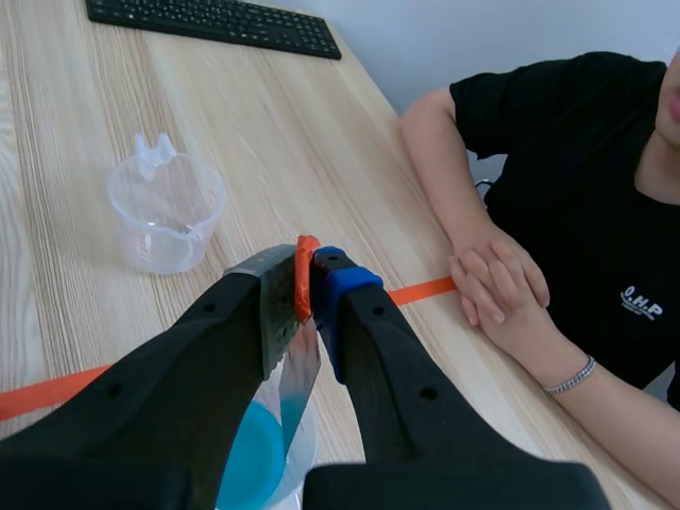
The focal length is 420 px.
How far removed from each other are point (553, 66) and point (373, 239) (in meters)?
0.353

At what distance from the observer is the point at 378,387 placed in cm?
7.4

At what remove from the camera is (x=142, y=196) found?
15.57 inches

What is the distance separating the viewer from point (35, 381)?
308mm

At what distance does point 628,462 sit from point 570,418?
70 millimetres

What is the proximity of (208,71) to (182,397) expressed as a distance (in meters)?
0.637

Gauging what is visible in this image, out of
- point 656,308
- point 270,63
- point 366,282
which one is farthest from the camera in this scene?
point 270,63

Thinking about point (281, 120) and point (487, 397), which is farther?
point (281, 120)

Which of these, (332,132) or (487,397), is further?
(332,132)

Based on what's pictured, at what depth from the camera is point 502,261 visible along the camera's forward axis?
1.568ft

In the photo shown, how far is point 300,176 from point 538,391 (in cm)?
39.7

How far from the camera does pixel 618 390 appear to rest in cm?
45.9

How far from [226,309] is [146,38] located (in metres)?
0.662

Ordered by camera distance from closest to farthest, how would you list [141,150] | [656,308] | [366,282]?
[366,282], [141,150], [656,308]

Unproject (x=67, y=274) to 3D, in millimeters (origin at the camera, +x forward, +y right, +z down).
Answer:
(363, -246, 19)

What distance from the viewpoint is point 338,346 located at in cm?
10.7

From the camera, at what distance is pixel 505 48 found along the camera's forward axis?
79.9 cm

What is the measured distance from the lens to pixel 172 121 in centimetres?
52.3

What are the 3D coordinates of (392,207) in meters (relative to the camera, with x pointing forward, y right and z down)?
(0.587, 0.066, -0.064)

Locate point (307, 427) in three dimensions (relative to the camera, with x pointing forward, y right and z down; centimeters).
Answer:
(30.7, -2.8, 13.0)

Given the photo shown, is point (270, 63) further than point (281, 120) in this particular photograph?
Yes

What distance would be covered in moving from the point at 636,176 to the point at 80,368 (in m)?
0.616

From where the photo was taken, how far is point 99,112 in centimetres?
48.5
